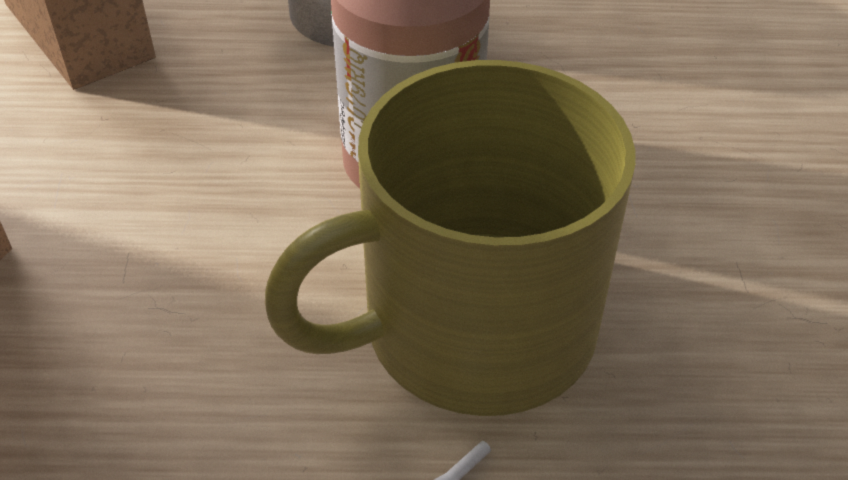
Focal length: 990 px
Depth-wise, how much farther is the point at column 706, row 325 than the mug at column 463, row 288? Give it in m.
It's 0.074 m deeper.
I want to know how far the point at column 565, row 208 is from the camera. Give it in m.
It's roughly 0.359 m from the lens.
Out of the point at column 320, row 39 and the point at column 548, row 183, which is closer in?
It's the point at column 548, row 183.
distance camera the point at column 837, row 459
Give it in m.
Looks like 0.326 m.
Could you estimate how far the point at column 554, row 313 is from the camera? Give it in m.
Maybe 0.302 m.
